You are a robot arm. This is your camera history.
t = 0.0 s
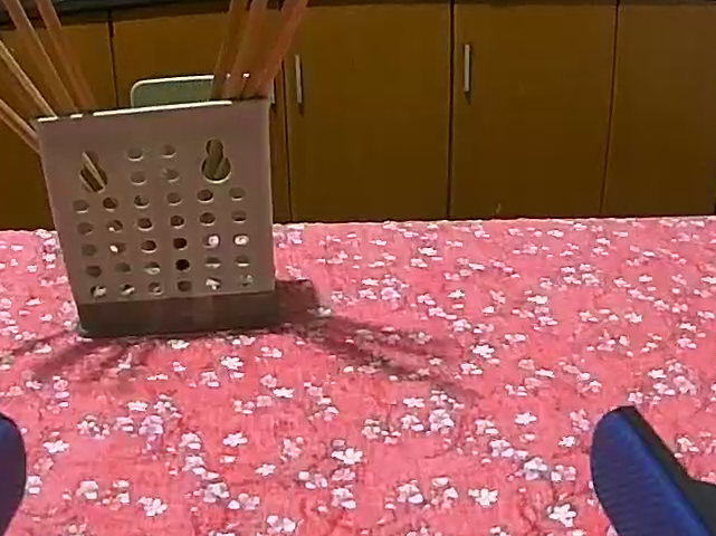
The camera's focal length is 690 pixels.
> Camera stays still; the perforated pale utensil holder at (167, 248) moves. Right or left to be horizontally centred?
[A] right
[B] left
A
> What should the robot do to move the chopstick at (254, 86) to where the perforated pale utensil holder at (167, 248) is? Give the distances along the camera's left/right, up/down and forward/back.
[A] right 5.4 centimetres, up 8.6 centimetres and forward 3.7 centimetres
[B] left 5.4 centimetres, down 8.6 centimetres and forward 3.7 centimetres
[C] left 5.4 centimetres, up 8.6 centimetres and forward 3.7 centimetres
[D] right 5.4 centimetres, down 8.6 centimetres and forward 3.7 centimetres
B
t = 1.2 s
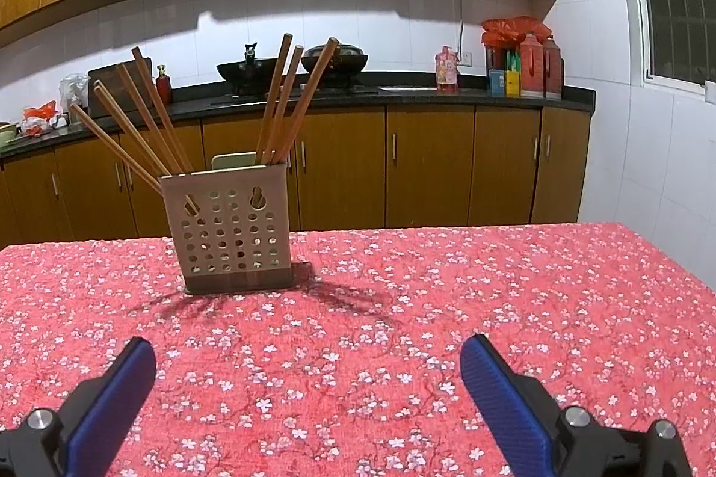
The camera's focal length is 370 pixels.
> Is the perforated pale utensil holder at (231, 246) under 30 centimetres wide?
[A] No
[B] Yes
B
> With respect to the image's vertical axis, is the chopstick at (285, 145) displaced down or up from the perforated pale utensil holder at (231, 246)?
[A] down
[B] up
B
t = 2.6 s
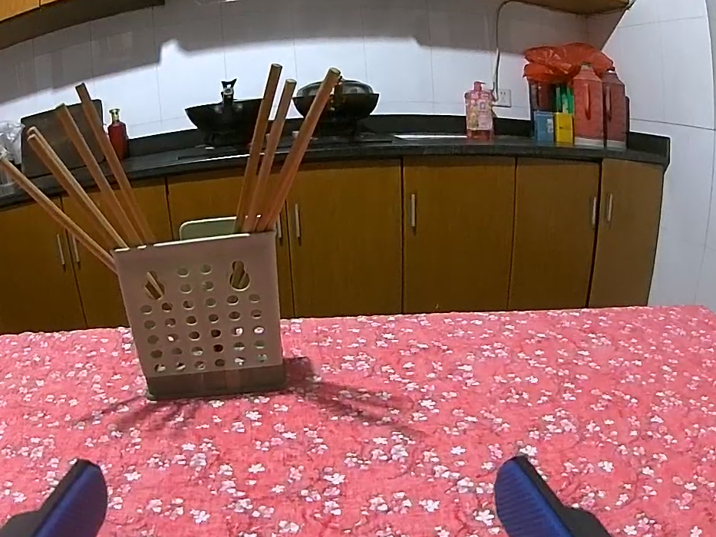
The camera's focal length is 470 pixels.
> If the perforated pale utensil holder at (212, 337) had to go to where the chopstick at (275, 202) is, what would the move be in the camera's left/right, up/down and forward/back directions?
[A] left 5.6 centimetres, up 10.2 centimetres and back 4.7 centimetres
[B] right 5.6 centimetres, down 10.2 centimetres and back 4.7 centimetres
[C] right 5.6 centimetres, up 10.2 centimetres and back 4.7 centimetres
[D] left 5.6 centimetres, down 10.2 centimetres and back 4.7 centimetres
C
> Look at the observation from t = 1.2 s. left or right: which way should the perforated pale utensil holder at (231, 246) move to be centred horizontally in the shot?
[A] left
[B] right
B
